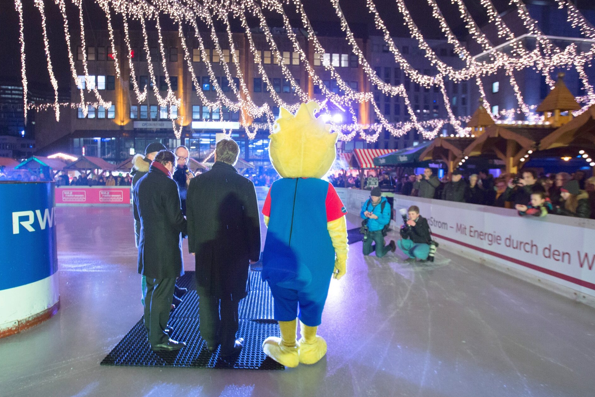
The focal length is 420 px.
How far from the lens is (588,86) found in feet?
58.3

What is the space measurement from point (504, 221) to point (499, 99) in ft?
118

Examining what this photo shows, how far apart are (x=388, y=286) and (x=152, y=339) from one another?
358 cm

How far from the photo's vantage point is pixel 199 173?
3.46m

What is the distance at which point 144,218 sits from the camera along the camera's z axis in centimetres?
350

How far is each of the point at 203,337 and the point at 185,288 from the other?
2.12 m

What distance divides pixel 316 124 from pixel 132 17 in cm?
3742

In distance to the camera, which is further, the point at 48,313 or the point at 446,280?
the point at 446,280

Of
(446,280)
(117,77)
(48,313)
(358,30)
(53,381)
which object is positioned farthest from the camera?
(358,30)

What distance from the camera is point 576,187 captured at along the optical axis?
7466 mm

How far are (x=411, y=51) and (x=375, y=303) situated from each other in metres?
54.6

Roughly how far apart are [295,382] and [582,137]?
10.1 meters

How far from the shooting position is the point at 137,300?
513 cm

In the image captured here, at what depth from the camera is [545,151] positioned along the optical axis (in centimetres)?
1409

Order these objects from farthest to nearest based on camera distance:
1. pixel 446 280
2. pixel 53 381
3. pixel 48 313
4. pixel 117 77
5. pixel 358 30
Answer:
1. pixel 358 30
2. pixel 117 77
3. pixel 446 280
4. pixel 48 313
5. pixel 53 381

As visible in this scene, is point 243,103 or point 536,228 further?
point 243,103

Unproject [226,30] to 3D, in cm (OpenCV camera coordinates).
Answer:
(-689, -1603, 3971)

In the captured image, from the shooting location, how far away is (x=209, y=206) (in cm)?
336

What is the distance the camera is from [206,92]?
38.5 metres

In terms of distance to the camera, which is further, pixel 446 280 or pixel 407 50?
pixel 407 50

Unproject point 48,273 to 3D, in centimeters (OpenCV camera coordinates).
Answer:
(-265, 79, 430)

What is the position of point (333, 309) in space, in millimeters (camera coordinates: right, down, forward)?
(405, 1296, 5035)

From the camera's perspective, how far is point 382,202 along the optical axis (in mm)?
8052
